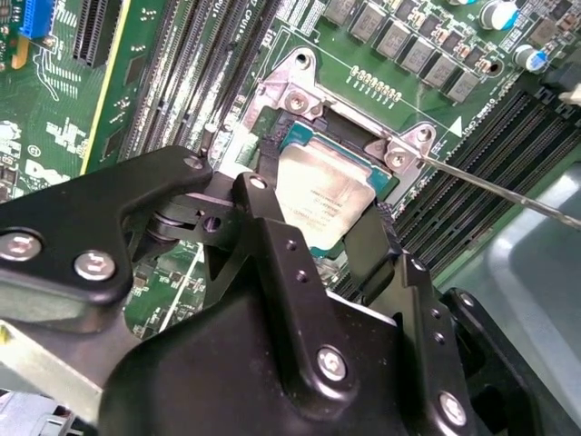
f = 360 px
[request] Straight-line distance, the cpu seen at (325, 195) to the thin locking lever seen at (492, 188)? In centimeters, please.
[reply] Roughly 5.9 centimetres.
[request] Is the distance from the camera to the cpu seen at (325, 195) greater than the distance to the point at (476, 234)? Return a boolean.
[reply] false
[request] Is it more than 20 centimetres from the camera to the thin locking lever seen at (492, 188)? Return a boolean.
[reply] false
